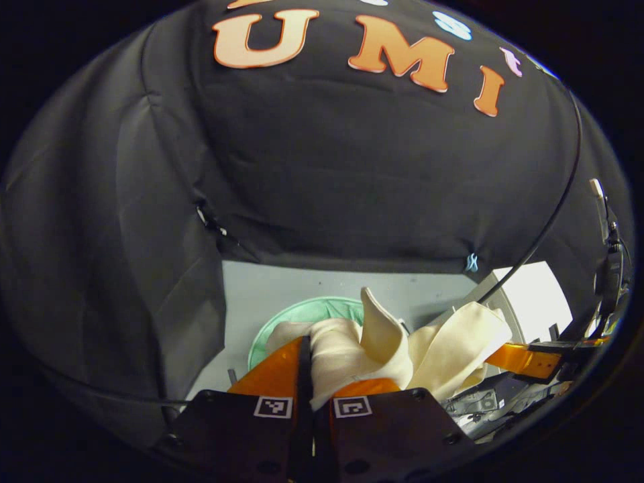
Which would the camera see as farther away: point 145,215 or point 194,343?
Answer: point 194,343
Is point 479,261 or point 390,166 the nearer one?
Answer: point 390,166
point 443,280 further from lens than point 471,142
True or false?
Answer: true
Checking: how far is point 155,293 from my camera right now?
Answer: 55.2 centimeters
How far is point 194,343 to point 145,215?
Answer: 60.1 centimeters
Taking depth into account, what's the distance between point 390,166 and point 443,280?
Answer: 89.6 centimeters
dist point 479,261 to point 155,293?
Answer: 165.3 centimeters
